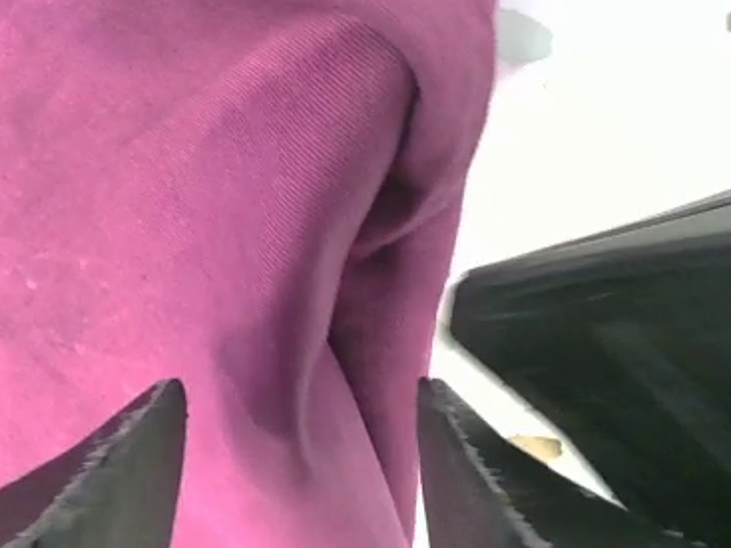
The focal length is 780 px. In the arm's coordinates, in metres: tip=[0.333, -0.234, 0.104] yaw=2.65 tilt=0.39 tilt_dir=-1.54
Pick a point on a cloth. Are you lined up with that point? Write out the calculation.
Cloth: at (94, 74)
Spot straight below the gripper: (322, 335)
Offset right in the image: about -0.047 m
Offset up in the image: about 0.051 m
Image right, in the arm's axes = (cos(yaw), sin(yaw)) = (cos(2.65), sin(2.65)) = (-0.882, 0.472)
Image up, in the arm's axes = (-sin(yaw), cos(yaw)) = (-0.472, -0.882)
Move = offset right * image right + offset up * image up = -0.047 * (-0.882, 0.472) + 0.051 * (-0.472, -0.882) = (0.017, -0.067) m
Goal = tip + move = (0.333, -0.234) + (0.017, -0.067) = (0.350, -0.301) m
Length of the move = sqrt(0.017^2 + (-0.067)^2) = 0.069 m
Lined up (within 0.02 m)? 0.069 >= 0.02, so no
